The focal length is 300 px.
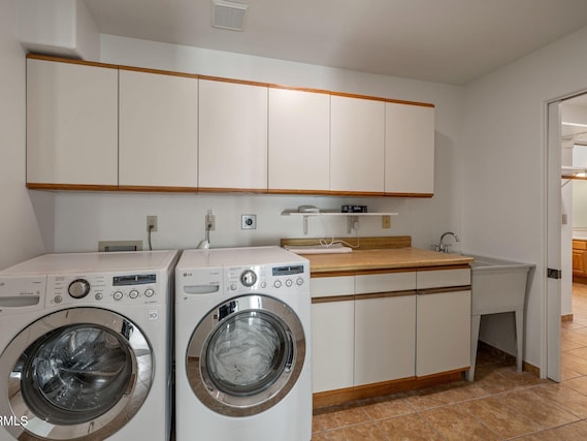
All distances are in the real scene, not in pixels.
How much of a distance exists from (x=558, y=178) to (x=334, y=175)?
65.3 inches

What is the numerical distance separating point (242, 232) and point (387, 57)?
1839 millimetres

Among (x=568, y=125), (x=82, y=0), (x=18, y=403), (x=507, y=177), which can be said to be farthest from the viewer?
(x=568, y=125)

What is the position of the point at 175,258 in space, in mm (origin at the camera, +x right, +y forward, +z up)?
(-725, 1840, -234)

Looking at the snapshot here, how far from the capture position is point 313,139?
2.22 metres

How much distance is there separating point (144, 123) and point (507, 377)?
10.4 ft

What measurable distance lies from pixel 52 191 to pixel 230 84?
1.36 m

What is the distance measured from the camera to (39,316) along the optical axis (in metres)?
1.21

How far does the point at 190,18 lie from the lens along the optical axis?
6.35ft

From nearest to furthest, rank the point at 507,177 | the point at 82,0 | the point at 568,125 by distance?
the point at 82,0
the point at 507,177
the point at 568,125

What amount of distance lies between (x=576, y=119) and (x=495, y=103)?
52.8 inches

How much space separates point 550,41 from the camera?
2.29 m

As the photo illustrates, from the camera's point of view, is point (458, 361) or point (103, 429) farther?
point (458, 361)

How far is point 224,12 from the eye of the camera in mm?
1876

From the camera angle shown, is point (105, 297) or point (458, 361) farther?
point (458, 361)

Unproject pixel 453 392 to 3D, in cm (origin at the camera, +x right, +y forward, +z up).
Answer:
(111, 216, -120)

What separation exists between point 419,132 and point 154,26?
6.92 feet

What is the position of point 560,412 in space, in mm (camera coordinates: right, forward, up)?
(1654, 1940, -1191)

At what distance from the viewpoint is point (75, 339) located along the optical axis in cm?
133

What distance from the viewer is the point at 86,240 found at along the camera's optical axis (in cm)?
204

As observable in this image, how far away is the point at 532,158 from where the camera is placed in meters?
2.43

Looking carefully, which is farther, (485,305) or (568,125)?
(568,125)

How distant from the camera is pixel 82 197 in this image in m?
2.04
